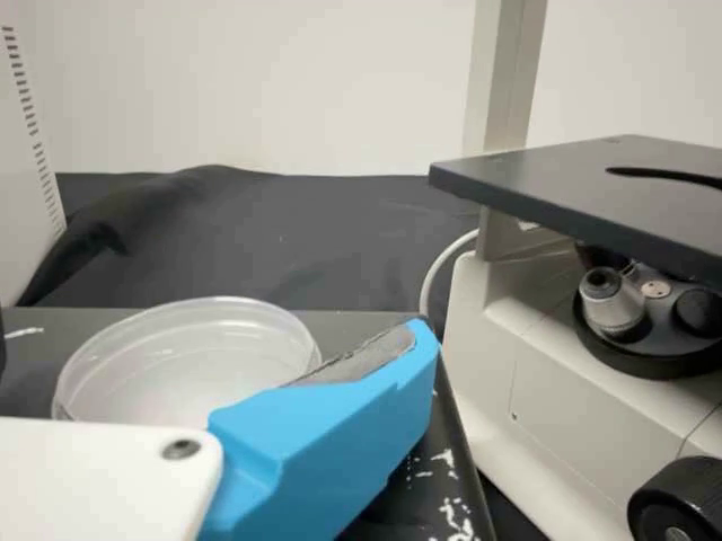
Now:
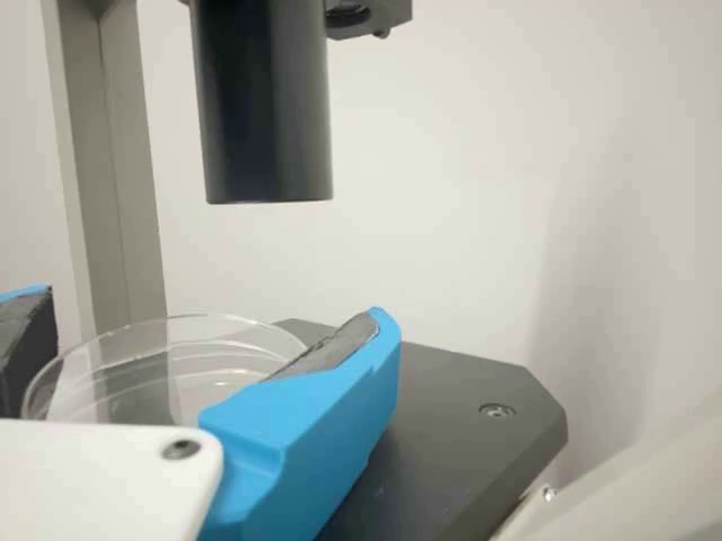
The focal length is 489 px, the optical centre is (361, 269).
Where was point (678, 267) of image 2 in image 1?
out of view
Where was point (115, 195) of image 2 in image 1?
[512, 75]
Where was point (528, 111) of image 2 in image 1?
out of view
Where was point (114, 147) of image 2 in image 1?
[523, 32]
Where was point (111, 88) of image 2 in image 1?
out of view
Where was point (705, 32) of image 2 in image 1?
out of view
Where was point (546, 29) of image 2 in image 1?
out of view
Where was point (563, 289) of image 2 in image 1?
out of view
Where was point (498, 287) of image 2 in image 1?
out of view
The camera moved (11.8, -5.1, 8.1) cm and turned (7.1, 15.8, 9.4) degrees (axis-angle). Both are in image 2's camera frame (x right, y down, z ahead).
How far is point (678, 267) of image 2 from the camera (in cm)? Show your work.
In image 1: out of view, so can't triangulate
Depth by eye ≈ 31.8 cm
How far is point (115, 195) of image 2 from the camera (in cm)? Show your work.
In image 1: (512, 75)
Lens distortion: small
With the camera's turn undone = (512, 75) rotated by (-7.1, -15.8, -9.4) degrees = (344, 138)
Parallax in x = 344 - 115 = 229 px
Pixels from centre = 344 - 361 = -17 px
Depth = (focal length · move right - pixels from centre · move ahead) / parallax = (489 · 11.8 - (-17) · 8.1) / 229 = (5770.2 - (-137.7)) / 229 = 5907.9 / 229 = 25.8 cm
